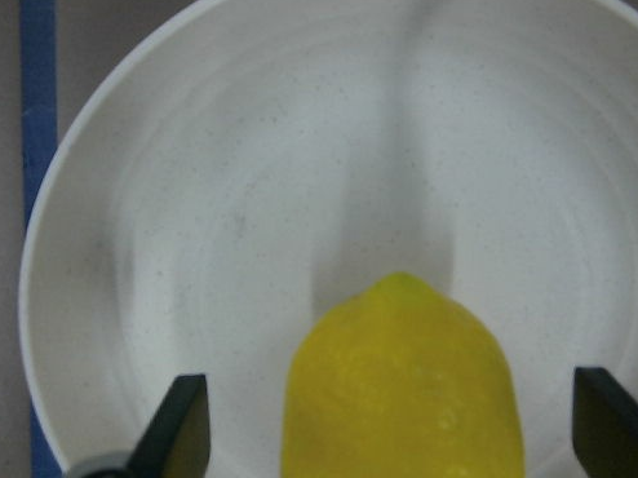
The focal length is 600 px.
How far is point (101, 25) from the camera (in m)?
0.17
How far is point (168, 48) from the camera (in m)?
0.14
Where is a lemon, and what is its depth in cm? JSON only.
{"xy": [401, 390], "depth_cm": 12.6}
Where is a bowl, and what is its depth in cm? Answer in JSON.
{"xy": [447, 113], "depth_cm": 16.6}
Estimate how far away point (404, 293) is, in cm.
14.5
